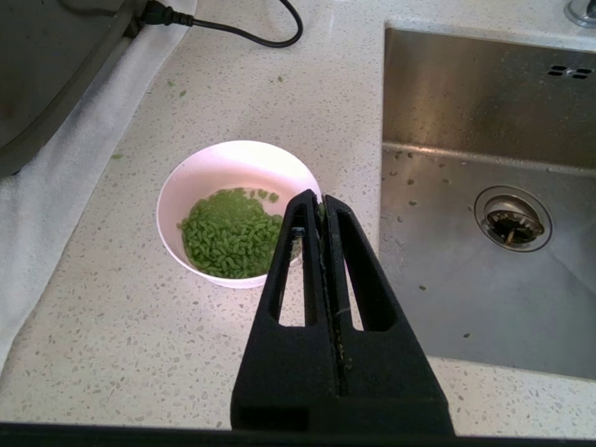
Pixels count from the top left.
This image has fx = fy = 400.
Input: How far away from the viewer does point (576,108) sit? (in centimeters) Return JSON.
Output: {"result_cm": 53.2}
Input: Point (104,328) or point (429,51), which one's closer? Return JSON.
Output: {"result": "point (104,328)"}
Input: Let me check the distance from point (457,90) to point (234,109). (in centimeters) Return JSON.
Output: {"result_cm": 31.6}
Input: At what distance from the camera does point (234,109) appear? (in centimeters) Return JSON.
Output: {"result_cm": 37.7}
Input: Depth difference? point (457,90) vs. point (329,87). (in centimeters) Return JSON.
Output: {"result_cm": 13.7}
